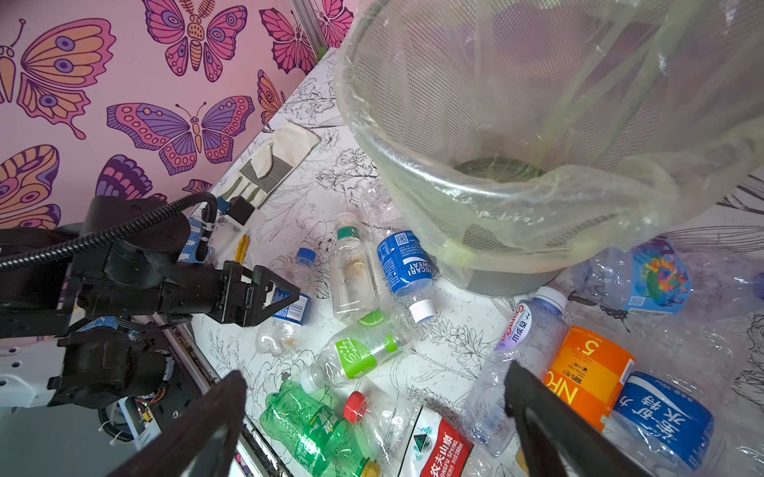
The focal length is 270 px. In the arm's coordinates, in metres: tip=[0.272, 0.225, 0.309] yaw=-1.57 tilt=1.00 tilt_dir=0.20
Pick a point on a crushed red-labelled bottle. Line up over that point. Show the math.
Crushed red-labelled bottle: at (418, 446)
Spot straight below the gripper: (443, 393)
Error right in the image: about -0.032 m
Error up in the image: about -0.049 m
Image right, in the arm's axes = (cos(yaw), sin(yaw)) = (cos(-1.57), sin(-1.57)) = (0.001, -1.000)
Image up, in the arm's axes = (-sin(yaw), cos(yaw)) = (1.000, 0.001)
Move = error right * image right + error up * image up = -0.032 * (0.001, -1.000) + (-0.049) * (1.000, 0.001) = (-0.049, 0.032) m
Goal = tip + move = (0.272, 0.225) + (-0.049, 0.032) = (0.223, 0.257) m
Distance to move = sqrt((-0.049)^2 + 0.032^2) = 0.059 m
Lined up to begin with (within 0.02 m)? 0.059 >= 0.02, so no
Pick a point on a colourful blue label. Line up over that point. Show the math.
Colourful blue label: at (653, 404)
Spot straight below the gripper: (443, 393)
Error right in the image: about 0.192 m
Error up in the image: about -0.007 m
Image right, in the arm's axes = (cos(yaw), sin(yaw)) = (cos(-1.57), sin(-1.57)) = (0.001, -1.000)
Image up, in the arm's axes = (-sin(yaw), cos(yaw)) = (1.000, 0.001)
Move = error right * image right + error up * image up = 0.192 * (0.001, -1.000) + (-0.007) * (1.000, 0.001) = (-0.007, -0.192) m
Goal = tip + move = (0.272, 0.225) + (-0.007, -0.192) = (0.265, 0.033) m
Distance to move = sqrt((-0.007)^2 + (-0.192)^2) = 0.192 m
Lined up to begin with (within 0.02 m)? 0.192 >= 0.02, so no
